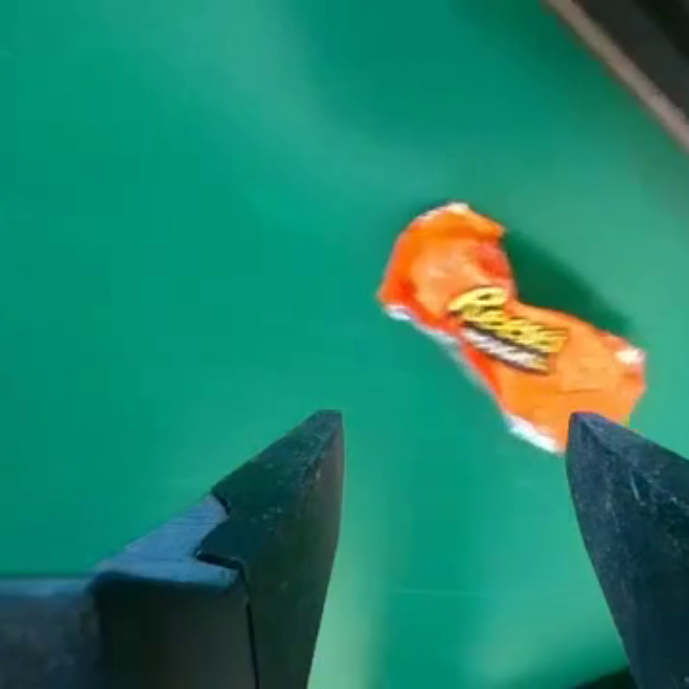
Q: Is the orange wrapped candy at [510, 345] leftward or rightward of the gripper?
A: right
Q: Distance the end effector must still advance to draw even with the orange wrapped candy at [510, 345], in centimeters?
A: 4.9
